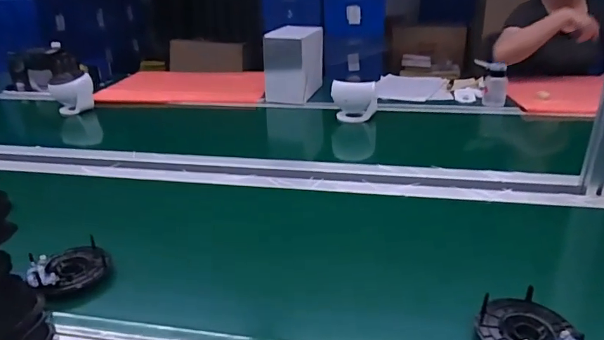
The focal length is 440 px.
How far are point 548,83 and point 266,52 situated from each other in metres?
0.909

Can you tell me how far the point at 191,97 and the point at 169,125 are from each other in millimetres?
125

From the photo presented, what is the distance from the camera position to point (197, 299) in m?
0.909

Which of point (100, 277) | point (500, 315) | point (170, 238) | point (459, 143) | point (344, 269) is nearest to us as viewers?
point (500, 315)

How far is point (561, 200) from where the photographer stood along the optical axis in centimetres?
76.6

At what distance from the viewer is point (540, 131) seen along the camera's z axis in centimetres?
147.2

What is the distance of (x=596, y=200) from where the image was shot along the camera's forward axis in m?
0.753

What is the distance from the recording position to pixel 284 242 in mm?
988

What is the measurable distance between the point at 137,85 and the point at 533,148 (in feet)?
4.512

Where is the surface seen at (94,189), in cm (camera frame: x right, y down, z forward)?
(-37.8, 3.6, 80.6)

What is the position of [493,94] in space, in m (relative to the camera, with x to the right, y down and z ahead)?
(0.545, -0.214, 1.264)

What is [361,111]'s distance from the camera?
117.3 cm

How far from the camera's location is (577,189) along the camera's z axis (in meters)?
0.785

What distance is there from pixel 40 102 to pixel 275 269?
115.6 centimetres

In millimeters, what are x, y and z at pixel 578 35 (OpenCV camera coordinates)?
(850, -413, 1364)

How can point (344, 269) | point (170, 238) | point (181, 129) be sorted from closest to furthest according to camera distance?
point (170, 238) < point (344, 269) < point (181, 129)

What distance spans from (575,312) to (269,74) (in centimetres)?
95.2

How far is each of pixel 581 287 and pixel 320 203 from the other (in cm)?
53.3

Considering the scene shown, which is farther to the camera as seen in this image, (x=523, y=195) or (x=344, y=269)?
(x=344, y=269)

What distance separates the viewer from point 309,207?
0.995m

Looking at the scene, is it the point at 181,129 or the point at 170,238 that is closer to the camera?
the point at 170,238

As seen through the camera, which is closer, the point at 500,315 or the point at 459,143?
the point at 500,315

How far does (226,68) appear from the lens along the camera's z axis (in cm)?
278.1
